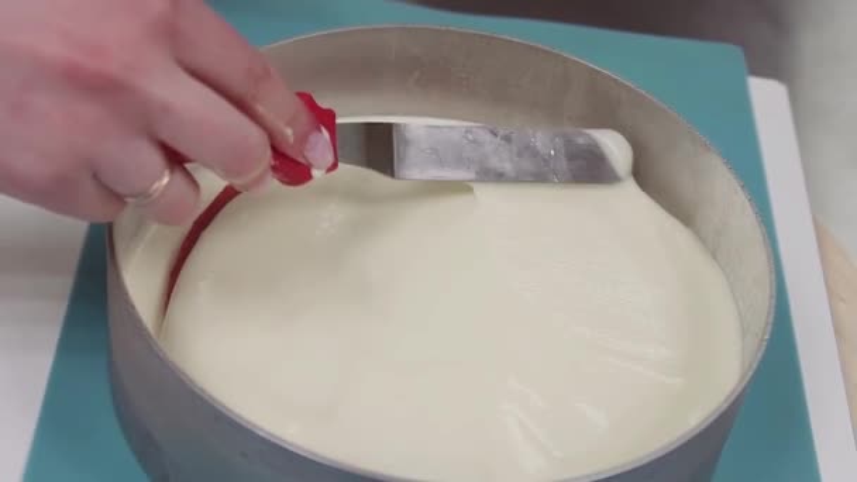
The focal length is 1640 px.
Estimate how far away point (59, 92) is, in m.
0.47
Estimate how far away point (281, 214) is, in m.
0.57
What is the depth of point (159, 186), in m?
0.49
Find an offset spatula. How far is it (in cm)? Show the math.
Location: (486, 154)
Endpoints: (337, 145), (630, 159)
Apparent span = √((630 - 337)² + (159 - 145)²) = 293 px
Real span ≈ 10.5 cm
Depth = focal length × real span / apparent span = 1640 × 10.5 / 293 = 58.8 cm
